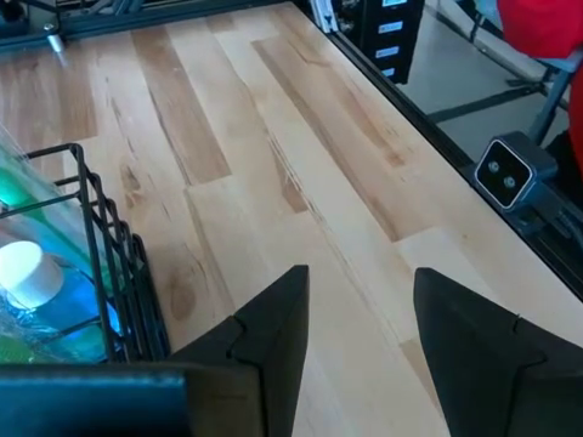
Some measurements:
> please estimate depth for pixel <177, 277>
Measure in centimeters.
The depth is 29.1 centimetres.
> please estimate depth for pixel <316, 240>
Measure in centimeters.
The depth is 30.6 centimetres.
> please estimate depth for pixel <145, 191>
Measure in centimeters.
The depth is 34.8 centimetres.
> please estimate depth for pixel <177, 271>
Measure in centimeters.
The depth is 29.4 centimetres.
> please estimate depth for pixel <97, 278>
Measure in centimeters.
The depth is 17.8 centimetres.
> please estimate depth for pixel <190, 234>
Measure in centimeters.
The depth is 31.5 centimetres.
> Depth of pixel <95, 215> from the viewer? Measure in centimeters.
Estimated at 20.3 centimetres.
> How far is pixel <177, 277> from pixel <145, 191>? Measure in centimeters.
Straight line: 9.7 centimetres.
